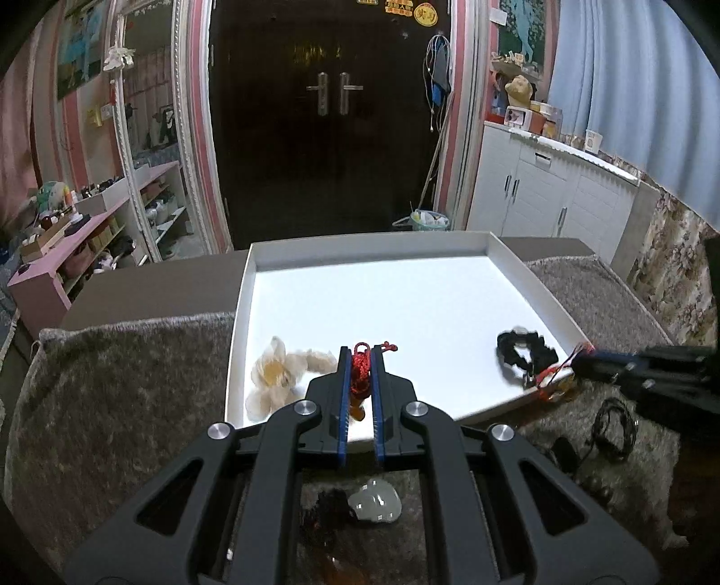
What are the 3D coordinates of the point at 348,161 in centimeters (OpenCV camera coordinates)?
(-6.8, -78.9, 162.7)

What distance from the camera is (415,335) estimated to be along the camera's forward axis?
0.26 meters

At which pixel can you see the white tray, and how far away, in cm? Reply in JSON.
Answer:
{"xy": [450, 238], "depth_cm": 36.5}

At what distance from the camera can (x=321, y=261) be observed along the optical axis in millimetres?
342

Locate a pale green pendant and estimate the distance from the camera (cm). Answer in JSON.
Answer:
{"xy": [374, 501], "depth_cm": 14.1}

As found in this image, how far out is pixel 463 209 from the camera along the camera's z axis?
1.65m

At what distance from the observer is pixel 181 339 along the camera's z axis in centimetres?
23.7

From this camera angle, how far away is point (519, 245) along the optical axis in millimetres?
435

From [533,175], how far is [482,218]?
1.637ft

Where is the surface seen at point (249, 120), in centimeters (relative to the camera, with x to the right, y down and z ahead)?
(-64.4, -97.5, 132.2)

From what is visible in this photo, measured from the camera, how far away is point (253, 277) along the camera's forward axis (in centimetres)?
30.5

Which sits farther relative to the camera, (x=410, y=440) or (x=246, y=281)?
(x=246, y=281)

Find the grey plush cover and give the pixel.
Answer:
(117, 404)

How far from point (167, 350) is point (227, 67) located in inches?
65.23

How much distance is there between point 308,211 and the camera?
178.3cm

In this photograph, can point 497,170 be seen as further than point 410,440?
Yes

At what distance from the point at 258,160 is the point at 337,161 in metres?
0.49

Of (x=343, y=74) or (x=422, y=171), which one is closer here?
(x=343, y=74)

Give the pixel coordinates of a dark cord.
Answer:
(614, 427)

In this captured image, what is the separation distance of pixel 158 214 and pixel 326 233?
123.8 centimetres

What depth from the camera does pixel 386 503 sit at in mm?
139

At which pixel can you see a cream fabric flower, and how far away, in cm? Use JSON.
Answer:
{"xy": [274, 373], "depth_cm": 19.3}
